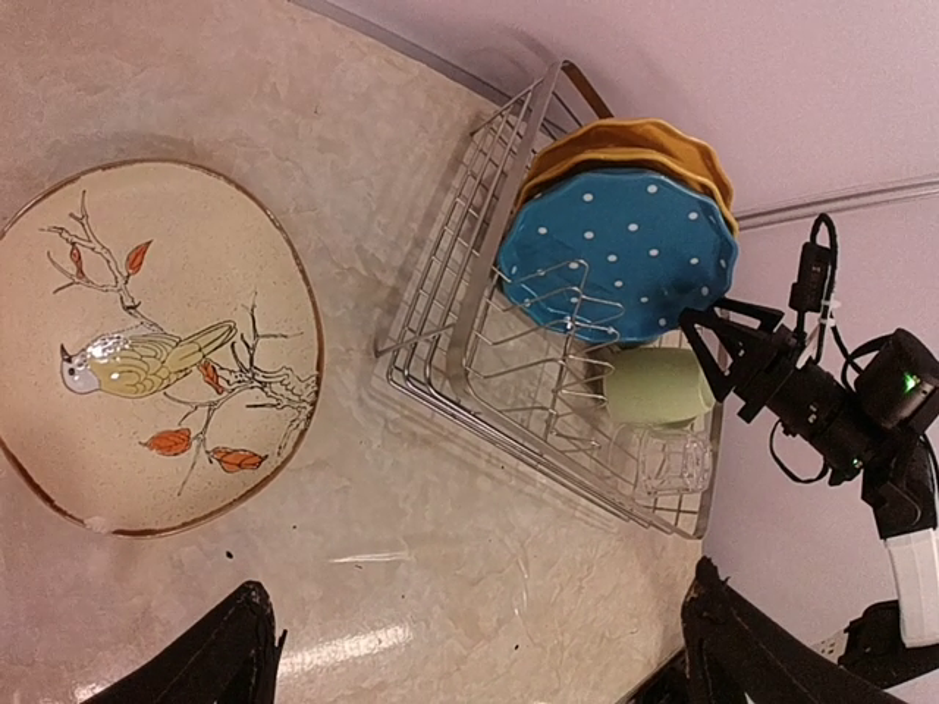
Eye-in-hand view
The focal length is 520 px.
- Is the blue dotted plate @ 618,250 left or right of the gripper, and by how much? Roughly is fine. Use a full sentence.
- The left-right offset of the blue dotted plate @ 618,250 with respect to the end effector is 12 centimeters to the right.
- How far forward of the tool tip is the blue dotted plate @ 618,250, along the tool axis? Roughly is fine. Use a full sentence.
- The gripper's remaining advance to be level with the blue dotted plate @ 618,250 is 33 centimeters.
